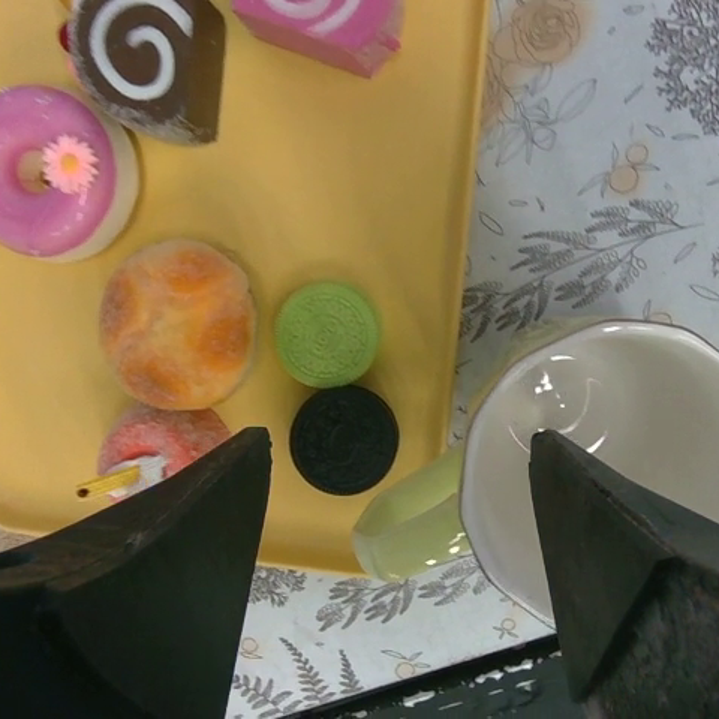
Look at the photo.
If you trim the photo inward from its left edge, which gets cut off first, the green roll at pixel (x=328, y=322) or the pink donut at pixel (x=54, y=223)? the pink donut
Rotate the picture so its left edge becomes the top. Is the pink donut at pixel (x=54, y=223) now above or below the green roll at pixel (x=328, y=322)? above
